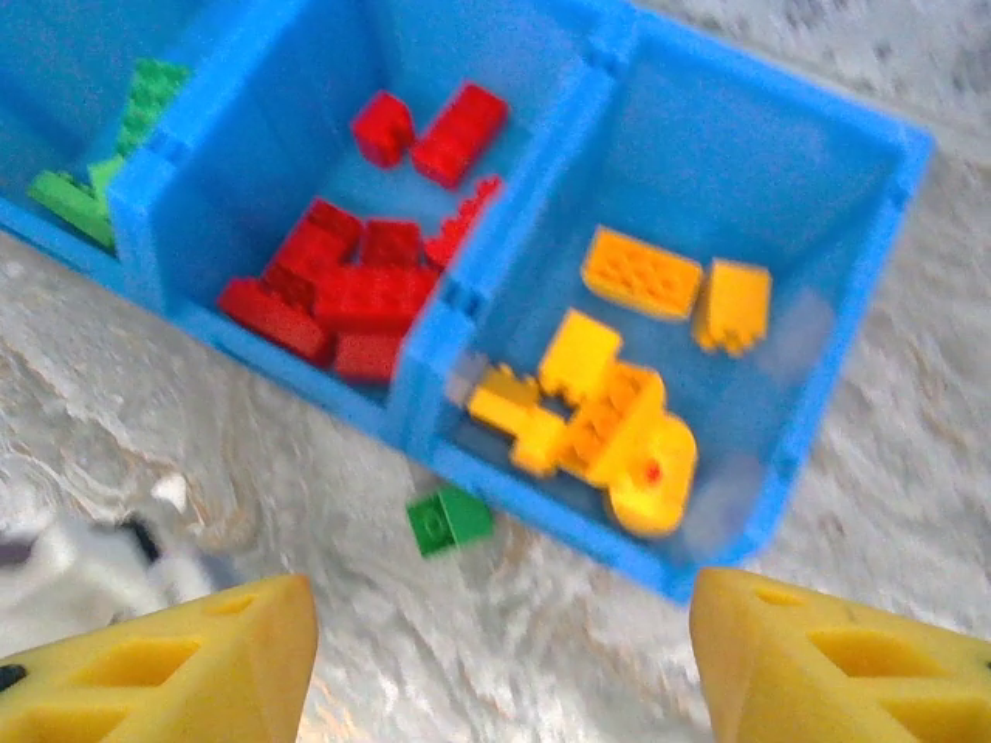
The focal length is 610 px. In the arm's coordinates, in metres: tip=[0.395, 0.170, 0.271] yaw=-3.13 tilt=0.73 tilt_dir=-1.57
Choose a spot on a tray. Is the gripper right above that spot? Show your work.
Tray: at (850, 310)
Spot straight below the gripper: (497, 564)
Gap right in the picture ≈ 0.149 m
Gap up in the picture ≈ 0.102 m
Picture right, in the arm's axes = (cos(yaw), sin(yaw)) = (cos(-3.13), sin(-3.13)) = (-1.000, -0.012)
Picture up, in the arm's axes = (-sin(yaw), cos(yaw)) = (0.012, -1.000)
Move = gap right × picture right + gap up × picture up = 0.149 × (-1.000, -0.012) + 0.102 × (0.012, -1.000) = (-0.148, -0.104) m
Target = tip + move = (0.395, 0.170) + (-0.148, -0.104) = (0.247, 0.066) m
Length of the move = √((-0.148)² + (-0.104)²) = 0.181 m
Lined up (within 0.02 m)? 0.181 ≥ 0.02, so no
